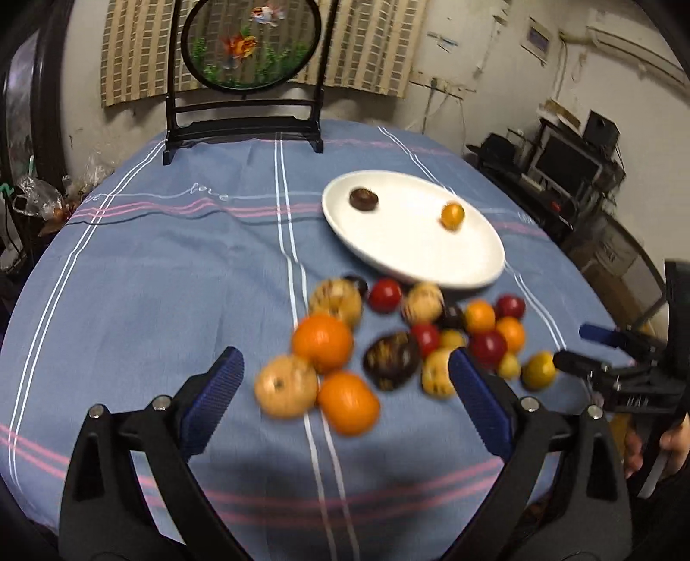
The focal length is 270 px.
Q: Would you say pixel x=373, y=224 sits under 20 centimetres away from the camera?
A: No
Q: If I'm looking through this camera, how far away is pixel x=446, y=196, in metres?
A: Roughly 0.411 metres
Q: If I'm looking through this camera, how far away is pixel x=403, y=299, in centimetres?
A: Roughly 26.5 centimetres
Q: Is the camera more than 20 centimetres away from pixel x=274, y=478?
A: No
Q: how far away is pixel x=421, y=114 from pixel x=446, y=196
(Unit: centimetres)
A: Roughly 105.4 centimetres
